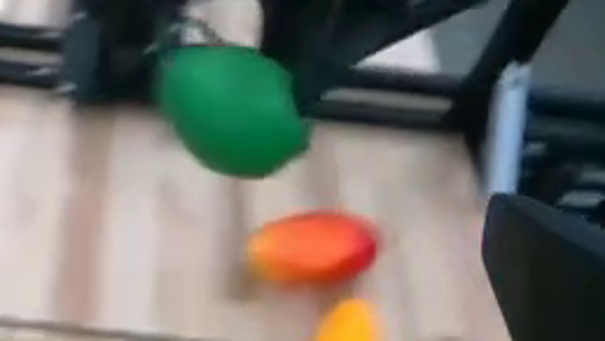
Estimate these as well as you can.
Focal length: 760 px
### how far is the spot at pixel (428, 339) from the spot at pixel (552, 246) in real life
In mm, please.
~595 millimeters

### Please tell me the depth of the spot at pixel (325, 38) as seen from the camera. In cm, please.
~42.2 centimeters

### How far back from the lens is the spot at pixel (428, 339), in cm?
~67.5 centimeters

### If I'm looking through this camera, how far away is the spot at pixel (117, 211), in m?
~0.664 meters

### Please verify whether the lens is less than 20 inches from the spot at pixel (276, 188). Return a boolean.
false

